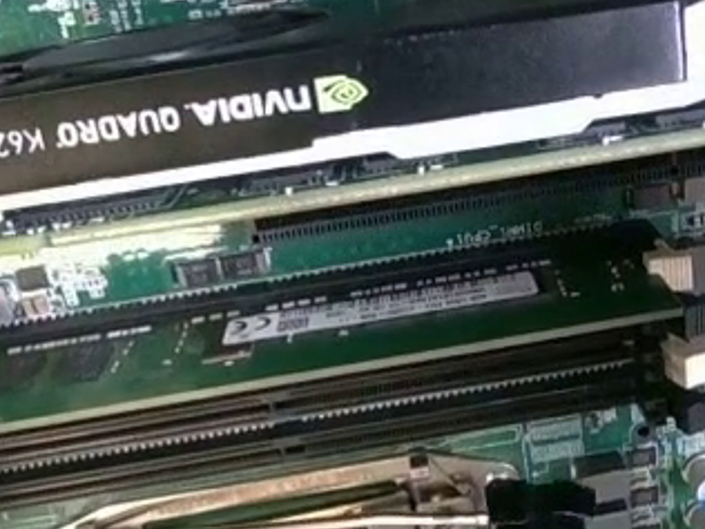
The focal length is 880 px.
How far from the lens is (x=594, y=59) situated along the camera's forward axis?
0.082 m

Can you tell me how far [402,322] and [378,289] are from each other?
0.049ft

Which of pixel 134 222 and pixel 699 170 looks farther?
pixel 699 170

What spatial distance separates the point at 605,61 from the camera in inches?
3.24

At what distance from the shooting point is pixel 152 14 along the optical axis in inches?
5.93

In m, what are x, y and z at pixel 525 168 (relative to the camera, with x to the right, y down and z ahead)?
(0.017, -0.009, 0.085)

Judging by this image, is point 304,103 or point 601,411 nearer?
point 304,103

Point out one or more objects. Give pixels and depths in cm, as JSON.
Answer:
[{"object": "memory stick", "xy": [291, 329], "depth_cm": 15.0}, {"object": "graphics card", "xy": [268, 106], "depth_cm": 8.4}]

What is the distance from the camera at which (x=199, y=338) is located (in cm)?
15.5

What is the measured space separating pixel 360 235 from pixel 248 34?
0.220 feet

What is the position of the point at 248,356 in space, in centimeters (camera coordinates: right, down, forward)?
(-1.6, 1.5, 14.7)

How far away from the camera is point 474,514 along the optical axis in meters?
0.184

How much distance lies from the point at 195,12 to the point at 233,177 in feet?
0.231

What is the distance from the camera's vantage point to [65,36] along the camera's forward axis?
0.499 feet

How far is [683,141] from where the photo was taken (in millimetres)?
83

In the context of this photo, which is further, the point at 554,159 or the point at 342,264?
the point at 342,264

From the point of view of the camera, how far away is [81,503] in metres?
0.189

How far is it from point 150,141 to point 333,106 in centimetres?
1.8
